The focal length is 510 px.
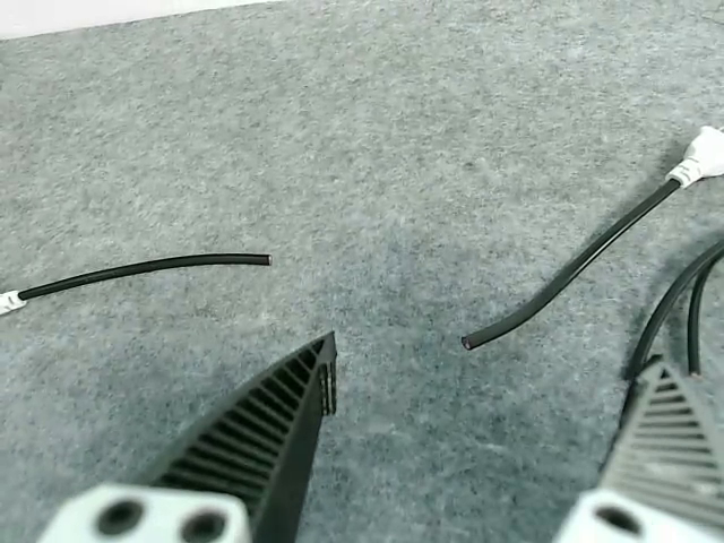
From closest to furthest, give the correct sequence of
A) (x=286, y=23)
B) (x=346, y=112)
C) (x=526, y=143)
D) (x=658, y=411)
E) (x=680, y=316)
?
(x=658, y=411) < (x=680, y=316) < (x=526, y=143) < (x=346, y=112) < (x=286, y=23)

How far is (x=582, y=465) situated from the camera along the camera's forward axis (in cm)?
17.2

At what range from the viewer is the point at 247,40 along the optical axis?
1.229ft

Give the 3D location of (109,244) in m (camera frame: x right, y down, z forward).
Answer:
(-0.133, -0.014, 0.271)

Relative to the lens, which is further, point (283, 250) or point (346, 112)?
point (346, 112)

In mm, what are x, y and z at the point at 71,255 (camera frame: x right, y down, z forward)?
(-153, -9, 271)

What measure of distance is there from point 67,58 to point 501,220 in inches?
14.72

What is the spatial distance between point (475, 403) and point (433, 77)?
0.206 metres

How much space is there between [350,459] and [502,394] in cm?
6.1

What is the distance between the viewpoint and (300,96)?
0.323 meters

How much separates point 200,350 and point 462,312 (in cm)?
11.4

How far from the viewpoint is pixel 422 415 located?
0.626 feet

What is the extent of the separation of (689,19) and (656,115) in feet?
0.310

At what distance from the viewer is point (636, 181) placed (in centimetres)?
23.8

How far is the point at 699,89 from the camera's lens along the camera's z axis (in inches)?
10.52

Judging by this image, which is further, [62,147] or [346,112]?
[62,147]

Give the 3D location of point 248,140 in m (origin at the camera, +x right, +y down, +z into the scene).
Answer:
(-0.067, -0.078, 0.305)

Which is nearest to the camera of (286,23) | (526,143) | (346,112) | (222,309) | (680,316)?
(680,316)

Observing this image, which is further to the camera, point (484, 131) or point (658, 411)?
point (484, 131)

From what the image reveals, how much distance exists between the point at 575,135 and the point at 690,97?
6.4 cm

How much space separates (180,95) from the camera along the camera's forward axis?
13.66 inches

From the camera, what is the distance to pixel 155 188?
0.962 feet

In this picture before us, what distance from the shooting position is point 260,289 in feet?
0.781
